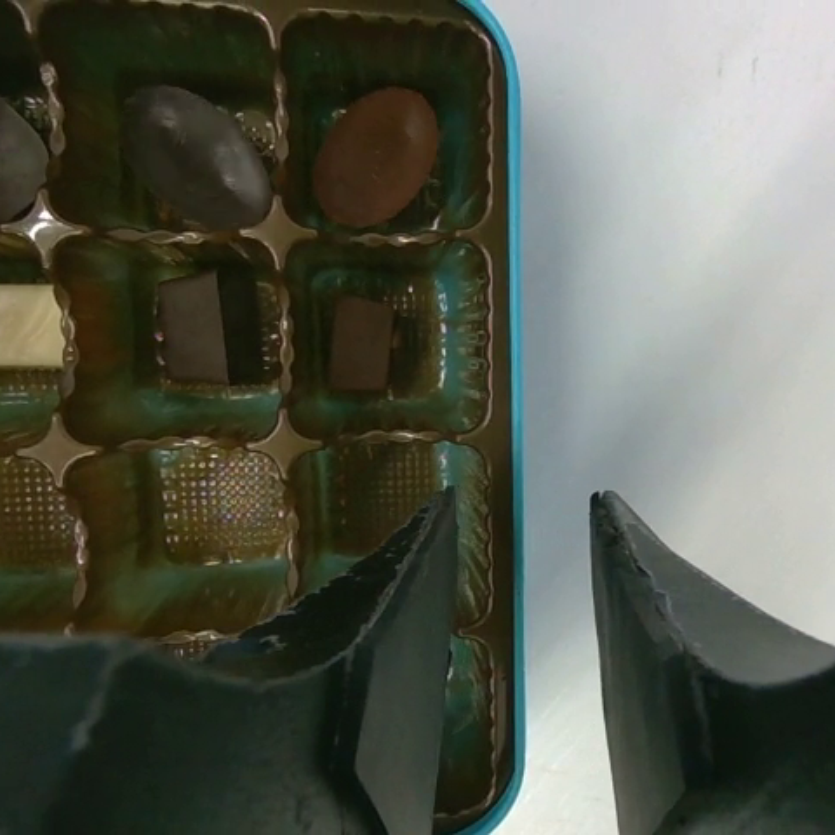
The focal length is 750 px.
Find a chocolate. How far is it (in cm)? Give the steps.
Position in the image: (378, 152)
Endpoints: (327, 216), (425, 101)
Size in the image = sqrt((425 - 327)^2 + (216 - 101)^2) = 151 px
Actual size: about 3.2 cm
Distance = focal length * actual size / size in the image = 750 * 3.2 / 151 = 15.9 cm
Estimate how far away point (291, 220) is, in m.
0.16
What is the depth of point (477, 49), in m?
0.15
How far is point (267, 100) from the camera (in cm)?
15.7
